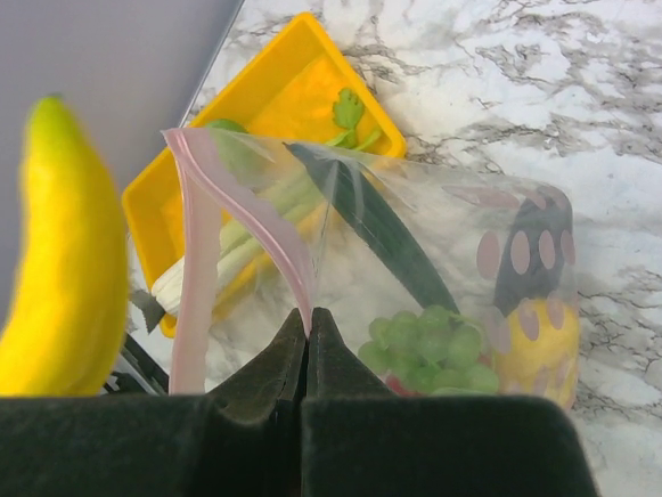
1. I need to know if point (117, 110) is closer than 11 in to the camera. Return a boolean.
False
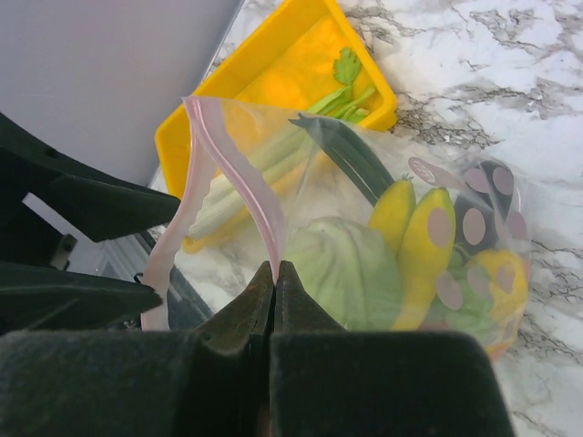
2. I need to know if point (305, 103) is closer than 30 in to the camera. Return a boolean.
True
